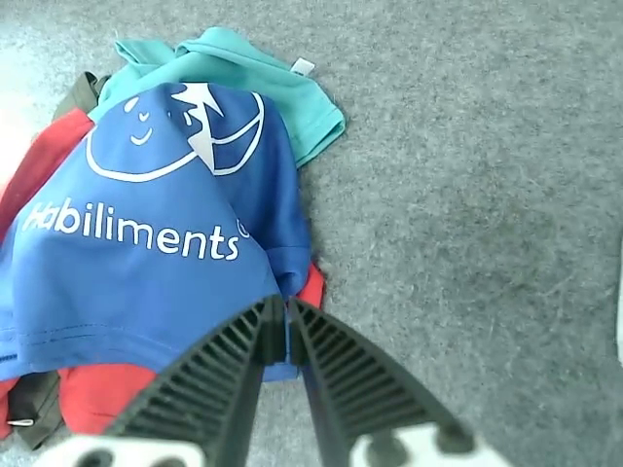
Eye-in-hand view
Along the viewing direction, how far away is point (x=494, y=270)? Reply in plain English. In camera coordinates, point (x=494, y=270) has a depth of 296mm.
Which is nearer to the camera, would you say: point (x=431, y=107) or point (x=261, y=296)? Reply in plain English. Weighing point (x=431, y=107) against point (x=261, y=296) for camera distance, the nearer is point (x=261, y=296).
Distance from camera to point (x=486, y=119) minus distance to point (x=171, y=440): what is it? Reply in plain English. Behind point (x=171, y=440), at a greater camera distance, sits point (x=486, y=119), by 250mm.
Estimate the real-world distance between point (x=494, y=270) and point (x=171, y=440). Reply in plain English. Straight-line distance, point (x=494, y=270) to point (x=171, y=440): 264mm.
Point (x=99, y=204) — depth? Reply in plain English. The image puts point (x=99, y=204) at a depth of 237mm.
is point (x=488, y=233) closer than 100mm to the camera No
